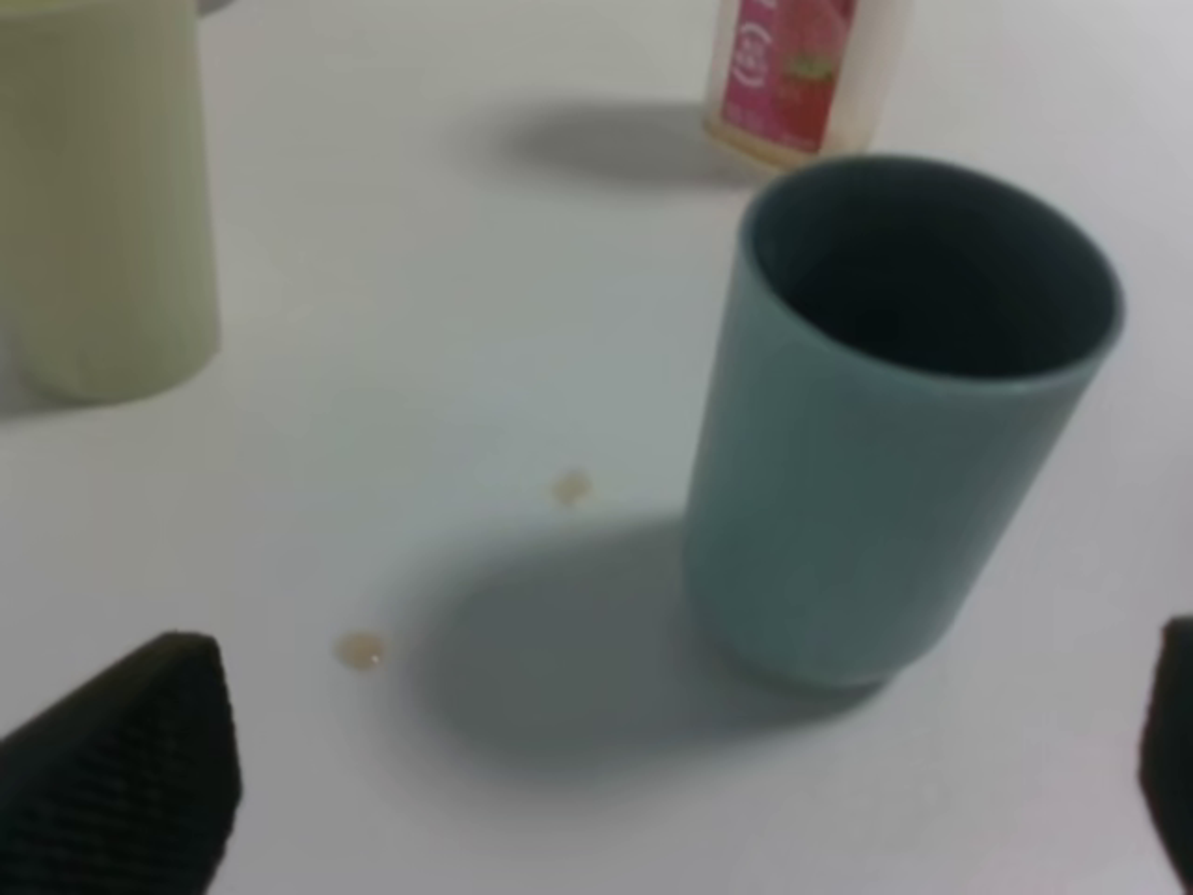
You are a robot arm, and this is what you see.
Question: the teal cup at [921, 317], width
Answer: approx. 7.7 cm

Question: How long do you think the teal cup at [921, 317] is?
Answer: approx. 13.4 cm

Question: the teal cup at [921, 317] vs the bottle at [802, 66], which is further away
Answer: the bottle

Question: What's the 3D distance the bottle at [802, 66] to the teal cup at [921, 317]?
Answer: approx. 18.6 cm

